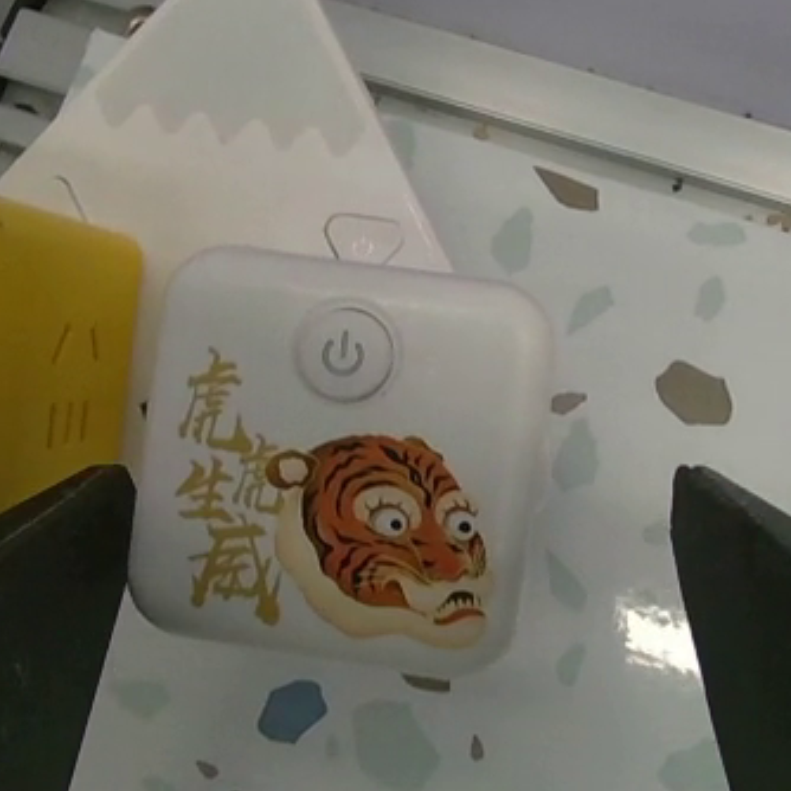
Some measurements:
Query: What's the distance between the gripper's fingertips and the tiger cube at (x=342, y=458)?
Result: approximately 2.3 cm
